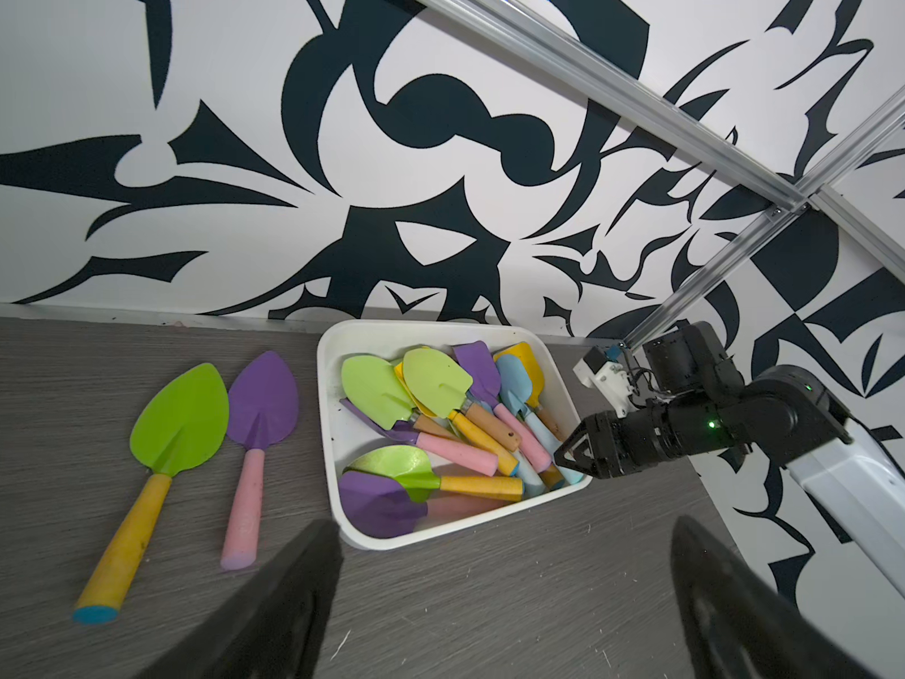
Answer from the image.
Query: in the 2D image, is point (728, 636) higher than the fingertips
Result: No.
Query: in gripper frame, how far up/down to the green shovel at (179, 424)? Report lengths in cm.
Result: 16.3 centimeters down.
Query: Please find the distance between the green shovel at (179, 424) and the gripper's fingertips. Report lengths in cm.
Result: 42.4 centimeters.
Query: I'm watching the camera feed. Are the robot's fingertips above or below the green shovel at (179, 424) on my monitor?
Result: Below.
